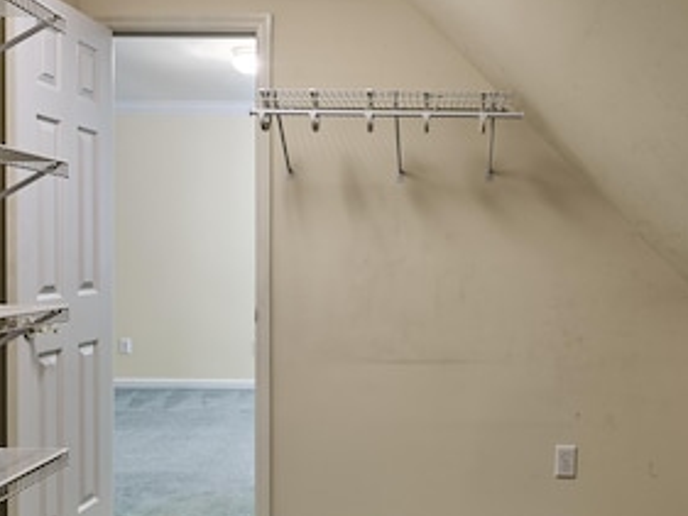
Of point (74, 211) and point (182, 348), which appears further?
point (182, 348)

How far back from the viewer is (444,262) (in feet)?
8.37

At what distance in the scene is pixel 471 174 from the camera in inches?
99.1

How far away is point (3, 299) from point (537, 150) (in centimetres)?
184

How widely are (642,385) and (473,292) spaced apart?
72 centimetres

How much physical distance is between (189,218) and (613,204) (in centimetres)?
404

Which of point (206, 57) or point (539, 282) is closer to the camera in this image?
point (539, 282)

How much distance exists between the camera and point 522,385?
8.27 ft

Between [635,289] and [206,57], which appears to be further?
[206,57]

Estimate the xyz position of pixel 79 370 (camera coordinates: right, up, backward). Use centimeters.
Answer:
(-91, -40, -263)

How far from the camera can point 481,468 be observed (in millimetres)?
2549

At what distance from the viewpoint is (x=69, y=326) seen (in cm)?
256

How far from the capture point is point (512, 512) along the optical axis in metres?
2.53

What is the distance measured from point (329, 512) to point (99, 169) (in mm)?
1535

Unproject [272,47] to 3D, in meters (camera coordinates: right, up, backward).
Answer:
(-0.24, 0.78, -2.61)

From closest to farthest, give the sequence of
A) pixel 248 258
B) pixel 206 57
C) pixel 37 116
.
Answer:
1. pixel 37 116
2. pixel 206 57
3. pixel 248 258

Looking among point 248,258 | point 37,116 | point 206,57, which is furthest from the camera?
point 248,258

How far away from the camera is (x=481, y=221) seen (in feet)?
8.28

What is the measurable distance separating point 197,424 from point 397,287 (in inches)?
99.1

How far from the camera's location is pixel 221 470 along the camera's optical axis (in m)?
3.67

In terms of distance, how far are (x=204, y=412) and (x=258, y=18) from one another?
308 centimetres

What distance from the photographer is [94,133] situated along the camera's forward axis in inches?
106

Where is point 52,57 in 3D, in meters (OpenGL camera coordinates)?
(-0.93, 0.66, -2.44)
